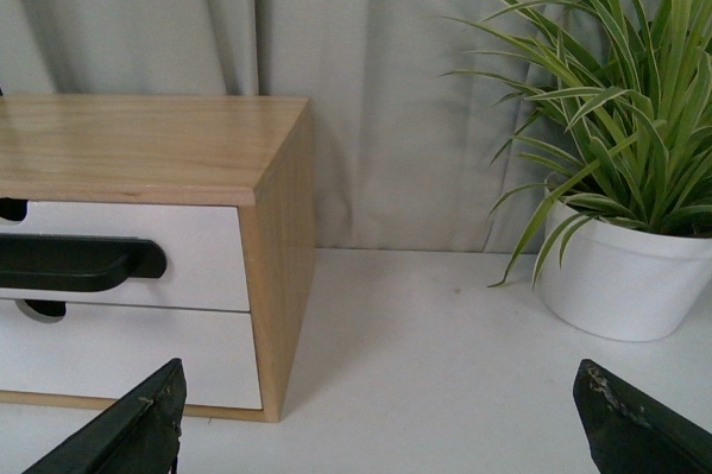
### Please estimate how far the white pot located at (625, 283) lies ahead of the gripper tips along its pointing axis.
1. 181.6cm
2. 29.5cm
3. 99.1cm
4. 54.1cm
2

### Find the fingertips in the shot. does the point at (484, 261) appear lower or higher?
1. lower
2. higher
2

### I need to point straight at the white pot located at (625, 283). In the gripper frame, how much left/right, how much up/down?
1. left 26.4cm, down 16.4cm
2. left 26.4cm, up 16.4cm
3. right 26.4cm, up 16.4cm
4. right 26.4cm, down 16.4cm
4

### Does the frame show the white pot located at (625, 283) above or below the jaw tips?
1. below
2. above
2

